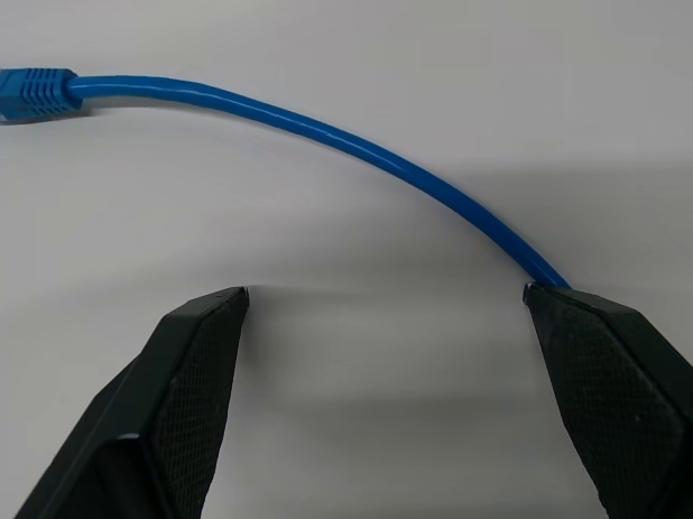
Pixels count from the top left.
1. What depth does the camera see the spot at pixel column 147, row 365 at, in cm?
6.4cm.
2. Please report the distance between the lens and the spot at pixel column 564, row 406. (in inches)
3.3in.
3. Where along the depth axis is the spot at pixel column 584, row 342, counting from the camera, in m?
0.076m.
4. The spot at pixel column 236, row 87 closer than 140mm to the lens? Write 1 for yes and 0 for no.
1
